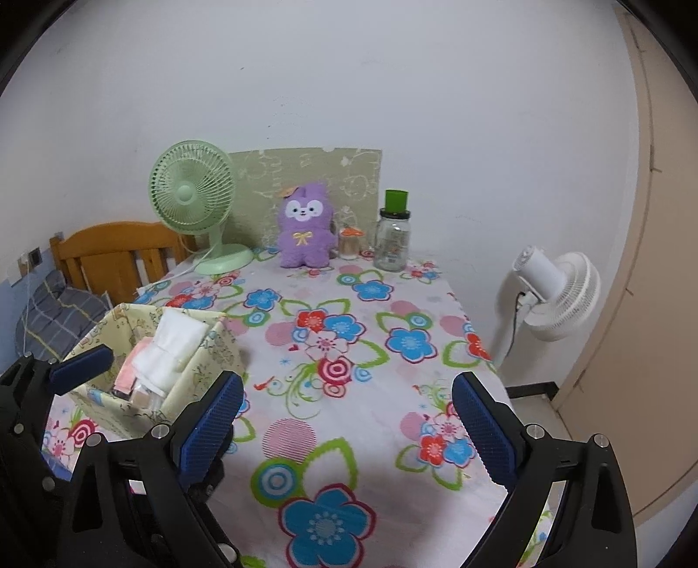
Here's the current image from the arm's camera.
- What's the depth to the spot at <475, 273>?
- Maybe 797 mm.
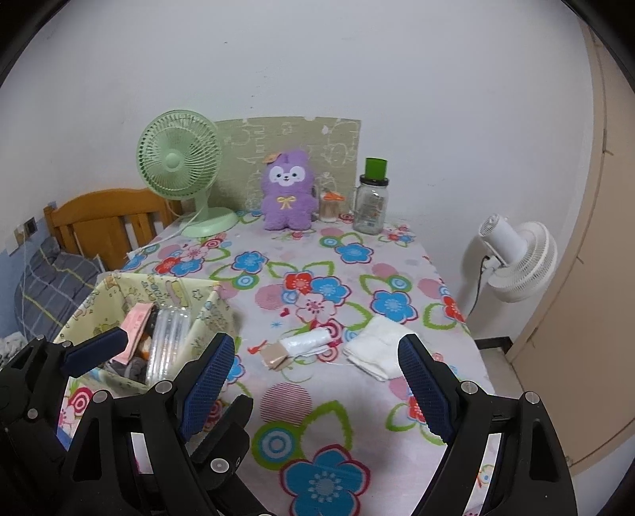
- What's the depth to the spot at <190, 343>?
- Maybe 198 mm.
